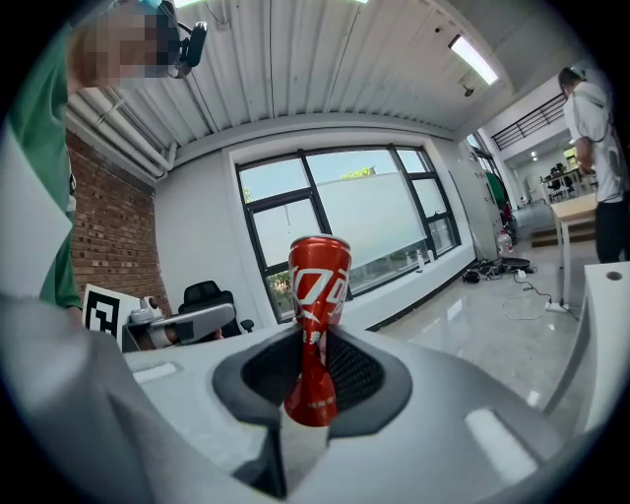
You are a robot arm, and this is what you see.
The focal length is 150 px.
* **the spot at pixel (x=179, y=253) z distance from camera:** 1.32 meters
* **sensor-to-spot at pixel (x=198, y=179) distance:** 1.41 meters
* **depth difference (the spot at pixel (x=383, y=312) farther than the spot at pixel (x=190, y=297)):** 0.55 meters
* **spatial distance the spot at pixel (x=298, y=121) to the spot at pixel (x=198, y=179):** 1.44 meters
